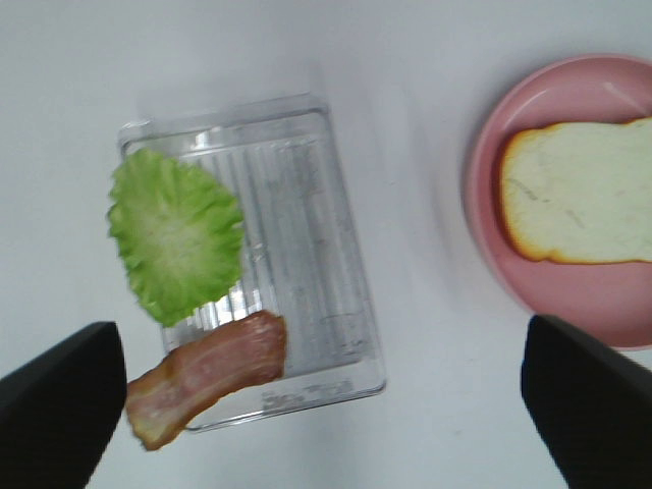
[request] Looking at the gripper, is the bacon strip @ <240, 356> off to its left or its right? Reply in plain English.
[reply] The bacon strip @ <240, 356> lies to the gripper's left.
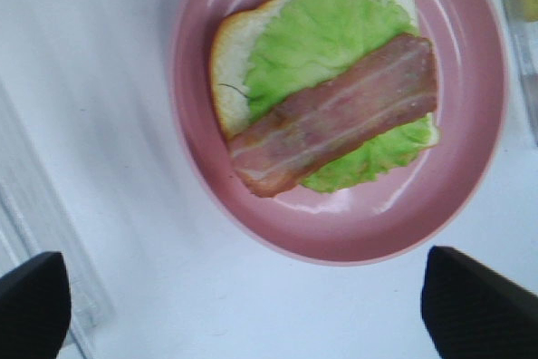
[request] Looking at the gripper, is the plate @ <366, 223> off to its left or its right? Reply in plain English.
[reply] The plate @ <366, 223> lies to the gripper's right.
